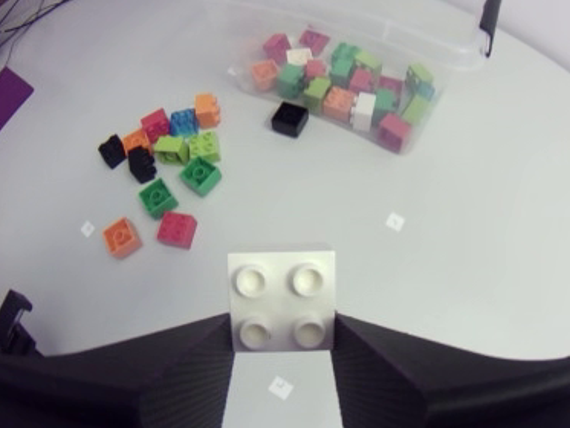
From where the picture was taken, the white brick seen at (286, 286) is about 0.096 meters away.
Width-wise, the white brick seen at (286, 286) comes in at 0.030 meters.
